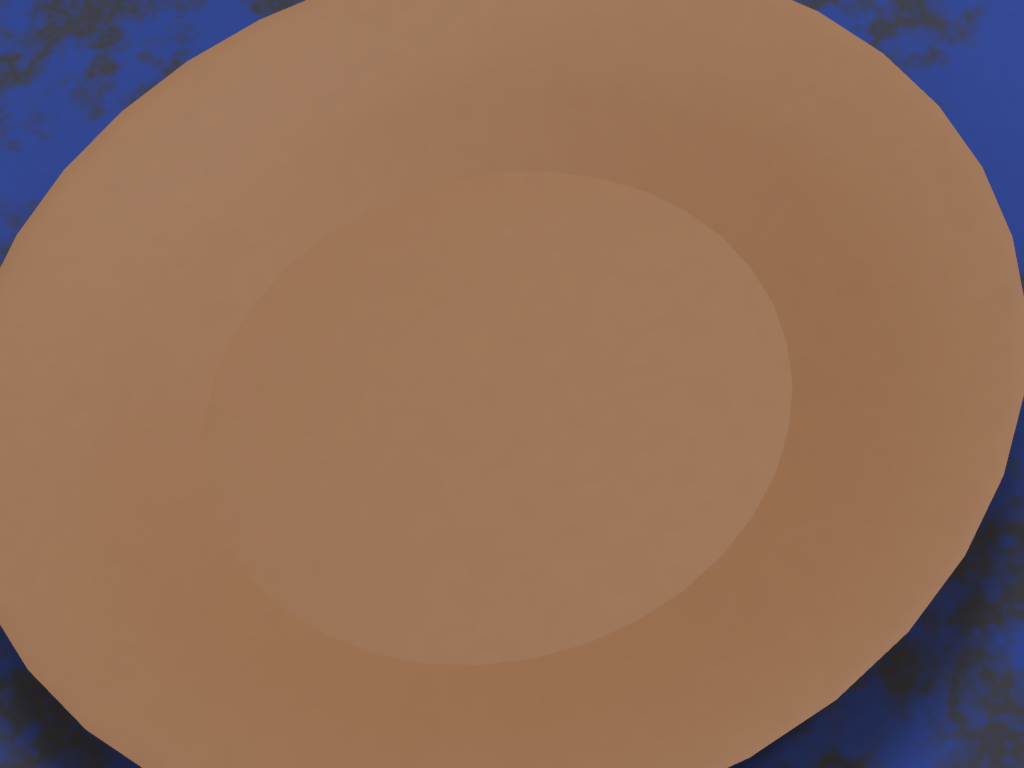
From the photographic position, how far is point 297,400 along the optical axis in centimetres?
47.8

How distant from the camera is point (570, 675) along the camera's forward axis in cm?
43.4

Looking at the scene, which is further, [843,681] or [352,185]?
[352,185]

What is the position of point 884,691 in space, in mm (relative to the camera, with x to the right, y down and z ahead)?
(59, 48, 431)

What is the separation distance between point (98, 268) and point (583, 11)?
0.10 metres

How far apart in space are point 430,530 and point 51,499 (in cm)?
6.4

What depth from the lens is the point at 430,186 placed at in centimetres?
50.1

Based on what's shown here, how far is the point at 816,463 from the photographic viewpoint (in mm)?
449

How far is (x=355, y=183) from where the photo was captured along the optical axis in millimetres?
502

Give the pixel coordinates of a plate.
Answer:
(499, 387)

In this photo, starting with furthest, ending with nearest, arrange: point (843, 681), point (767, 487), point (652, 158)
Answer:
point (652, 158) > point (767, 487) > point (843, 681)

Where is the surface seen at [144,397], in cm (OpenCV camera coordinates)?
(-6.4, 0.2, 47.8)

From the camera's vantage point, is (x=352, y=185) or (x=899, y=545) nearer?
(x=899, y=545)

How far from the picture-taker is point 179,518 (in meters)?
0.47

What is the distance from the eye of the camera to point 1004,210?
1.580 ft

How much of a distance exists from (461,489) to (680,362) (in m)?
0.04

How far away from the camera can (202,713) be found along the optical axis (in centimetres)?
43.1

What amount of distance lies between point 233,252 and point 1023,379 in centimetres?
14.7
